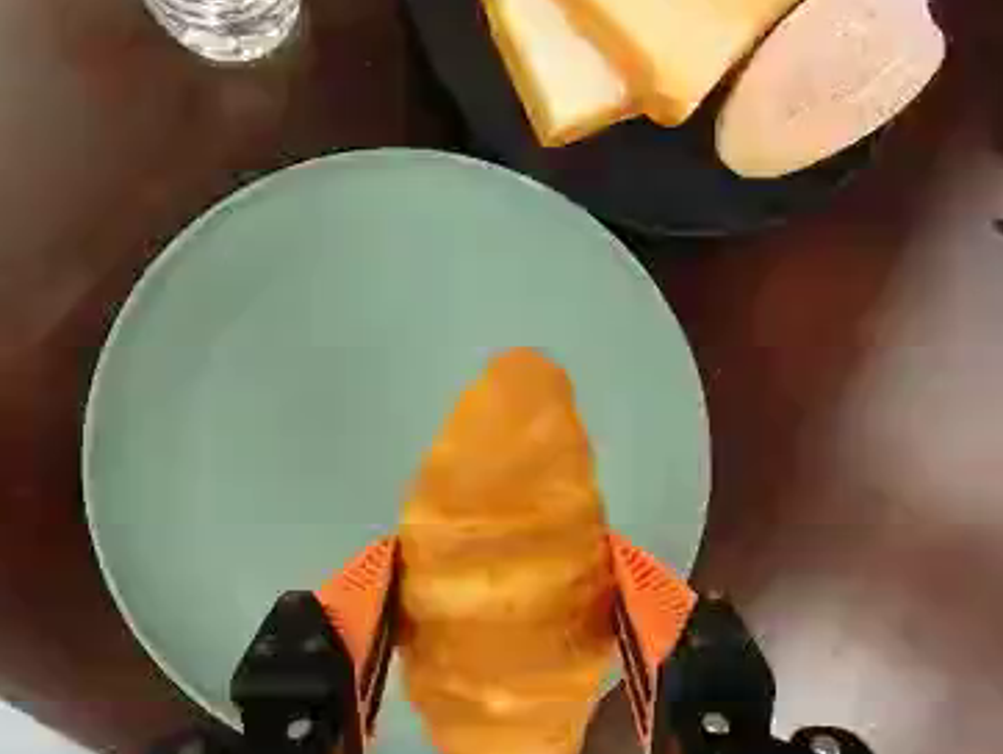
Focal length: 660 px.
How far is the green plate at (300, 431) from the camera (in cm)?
26.7
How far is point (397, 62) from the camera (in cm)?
29.4
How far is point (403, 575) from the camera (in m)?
0.175
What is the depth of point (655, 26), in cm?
27.1
